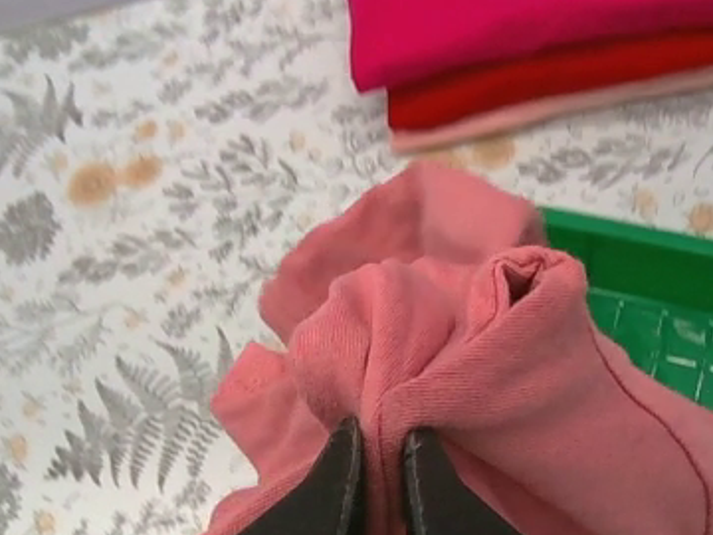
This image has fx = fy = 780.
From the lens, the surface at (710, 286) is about 41.8 centimeters away.
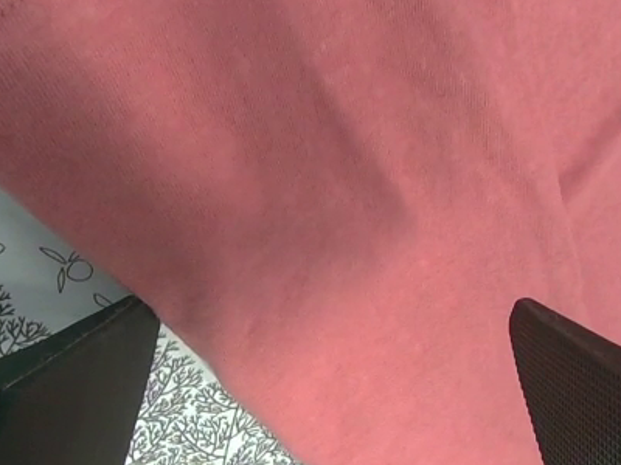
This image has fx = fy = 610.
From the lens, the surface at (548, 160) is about 19.1 centimeters away.
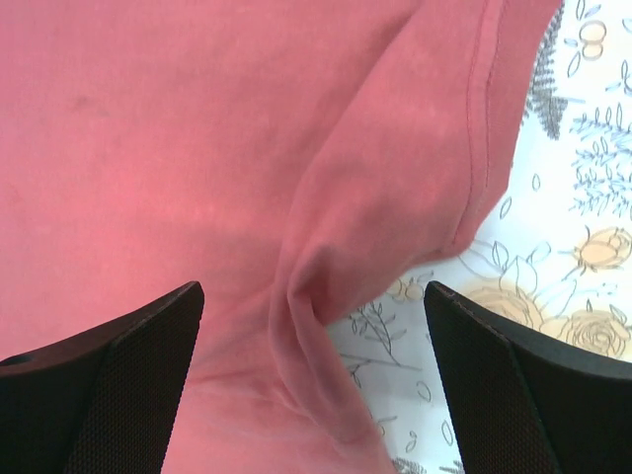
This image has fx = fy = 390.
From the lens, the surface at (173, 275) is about 19.9 centimeters away.
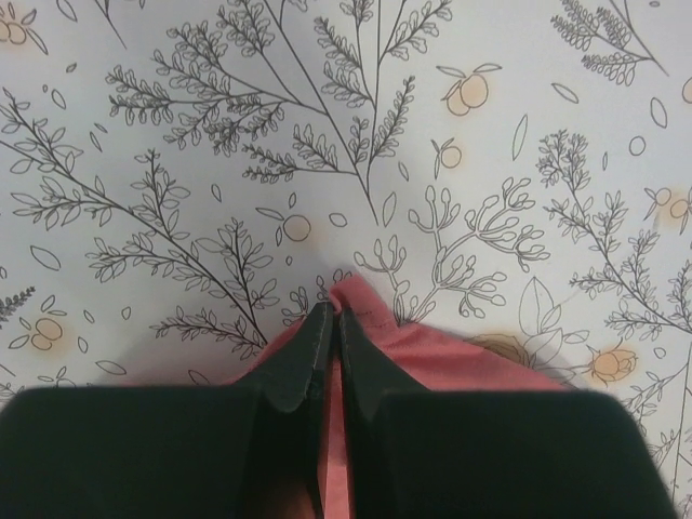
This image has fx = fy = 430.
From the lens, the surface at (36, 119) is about 12.1 centimeters away.
